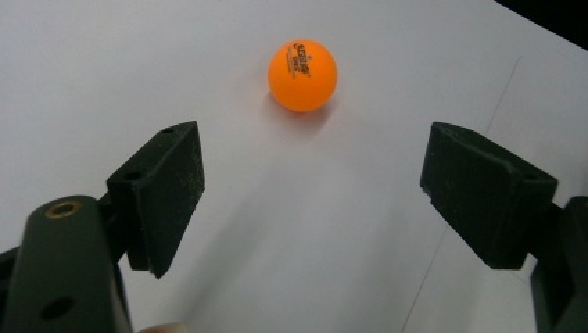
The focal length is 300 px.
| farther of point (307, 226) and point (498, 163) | point (307, 226) |
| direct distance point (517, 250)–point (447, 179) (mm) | 26 |
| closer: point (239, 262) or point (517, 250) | point (517, 250) |
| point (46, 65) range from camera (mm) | 172 |
